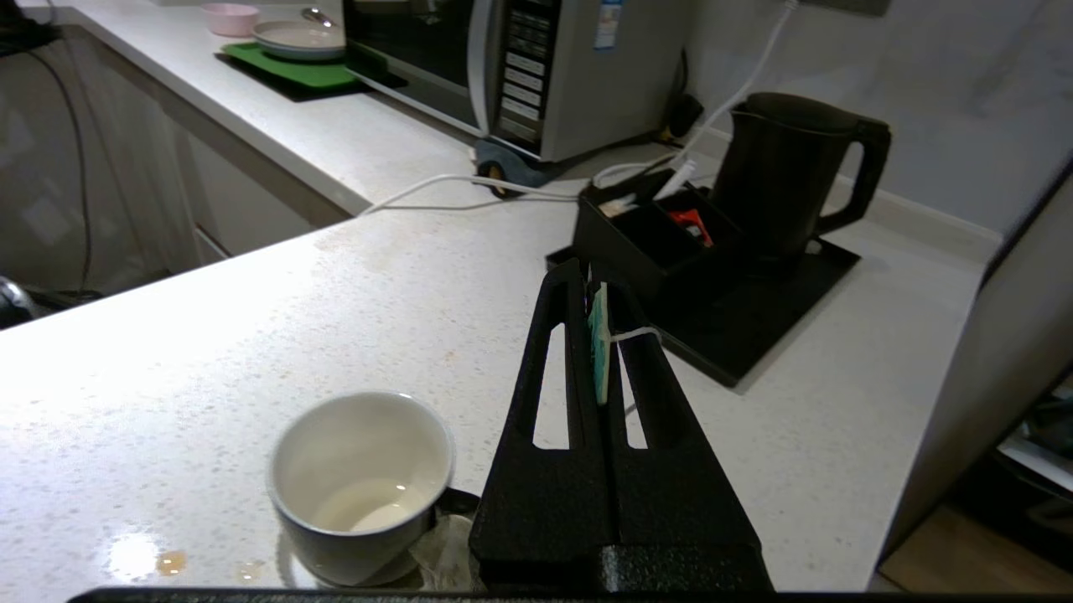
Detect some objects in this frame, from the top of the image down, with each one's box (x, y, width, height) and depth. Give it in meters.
1. silver microwave oven: [343, 0, 349, 162]; 0.707 m
2. white plate: [253, 21, 92, 39]; 1.044 m
3. green cutting board: [222, 43, 135, 47]; 0.984 m
4. black tray: [214, 53, 193, 49]; 0.959 m
5. black electric kettle: [712, 93, 179, 169]; 0.584 m
6. red packet: [667, 209, 46, 38]; 0.633 m
7. black tray: [547, 240, 313, 147]; 0.549 m
8. white mug: [268, 391, 186, 195]; 0.319 m

